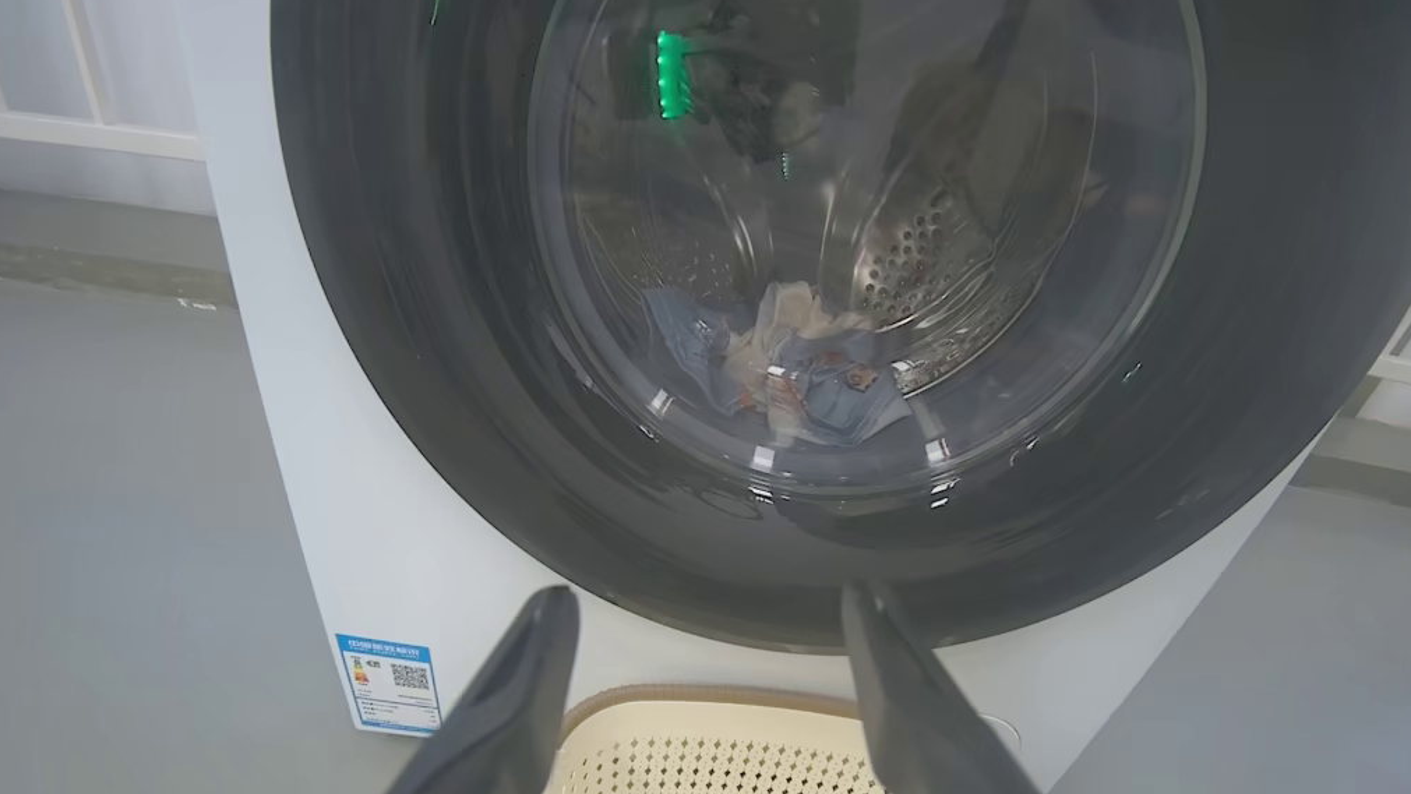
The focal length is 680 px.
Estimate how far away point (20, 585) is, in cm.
56.4
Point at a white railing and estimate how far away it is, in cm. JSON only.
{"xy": [7, 126], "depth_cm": 85.5}
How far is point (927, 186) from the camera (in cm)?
32.9
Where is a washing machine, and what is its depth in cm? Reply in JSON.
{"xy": [776, 293], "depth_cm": 39.4}
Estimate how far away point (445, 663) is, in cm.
46.4
